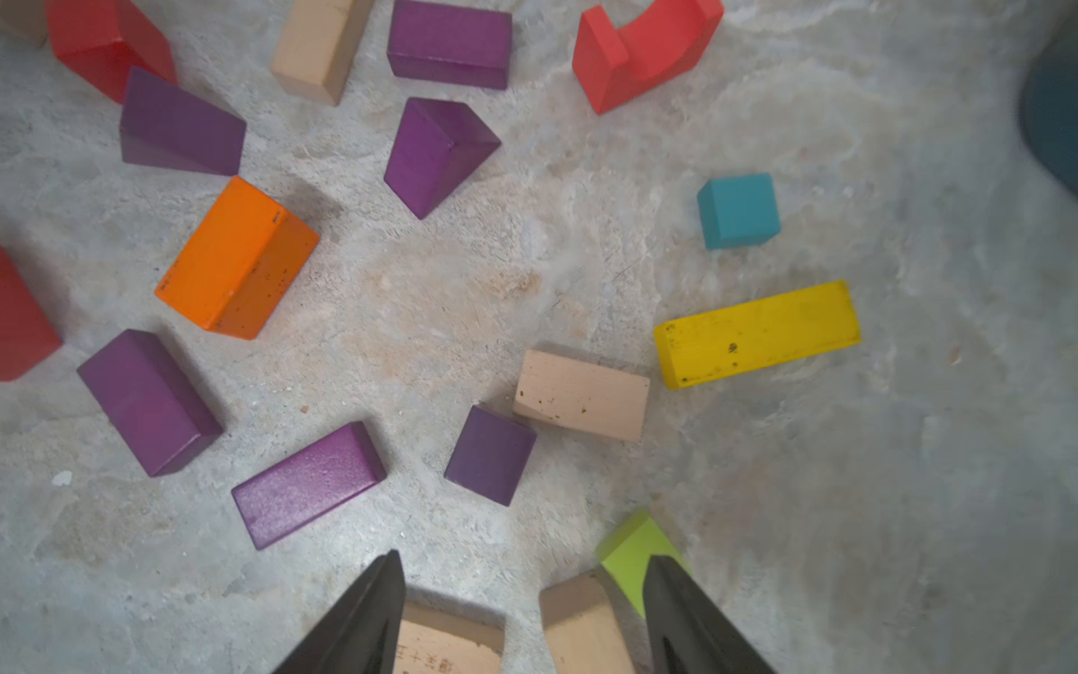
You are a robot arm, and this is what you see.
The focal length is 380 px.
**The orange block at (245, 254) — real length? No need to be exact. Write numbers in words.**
Six centimetres.

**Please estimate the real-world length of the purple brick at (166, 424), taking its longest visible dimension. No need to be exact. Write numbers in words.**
Six centimetres.

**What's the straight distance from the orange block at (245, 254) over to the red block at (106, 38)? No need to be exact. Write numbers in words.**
Eleven centimetres.

